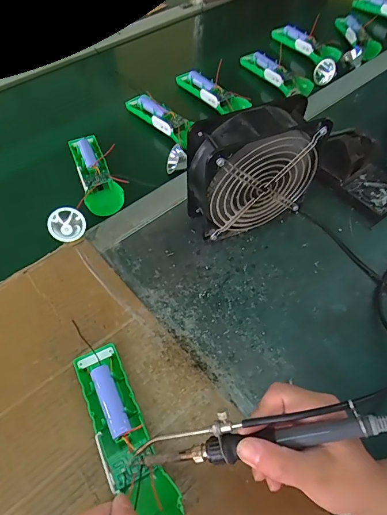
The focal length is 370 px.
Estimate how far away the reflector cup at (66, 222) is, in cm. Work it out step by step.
Edges: (46, 224), (86, 224)
True size ≈ 5.0 cm
Apparent size = 86 - 46 = 40 px
Distance = focal length · true size / apparent size = 370 · 5.0 / 40 = 46.2 cm
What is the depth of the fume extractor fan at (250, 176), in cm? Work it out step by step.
Edges: (188, 134), (329, 134)
True size ≈ 16.3 cm
Apparent size = 329 - 188 = 141 px
Distance = focal length · true size / apparent size = 370 · 16.3 / 141 = 42.8 cm
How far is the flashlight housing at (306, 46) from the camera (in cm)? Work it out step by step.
Edges: (273, 29), (337, 62)
True size ≈ 12.1 cm
Apparent size = √((337 - 273)² + (62 - 29)²) = 72 px
Distance = focal length · true size / apparent size = 370 · 12.1 / 72 = 62.2 cm
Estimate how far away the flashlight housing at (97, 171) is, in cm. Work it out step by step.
Edges: (86, 136), (109, 217)
True size ≈ 11.5 cm
Apparent size = √((109 - 86)² + (217 - 136)²) = 84 px
Distance = focal length · true size / apparent size = 370 · 11.5 / 84 = 50.7 cm
